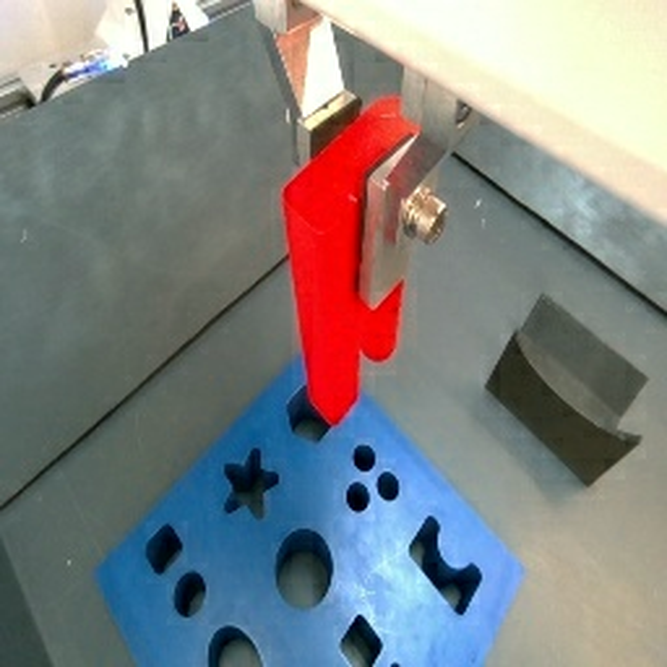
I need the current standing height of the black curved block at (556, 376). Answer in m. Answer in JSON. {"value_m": 0.062}
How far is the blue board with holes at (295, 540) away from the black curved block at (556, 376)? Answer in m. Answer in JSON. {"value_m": 0.313}
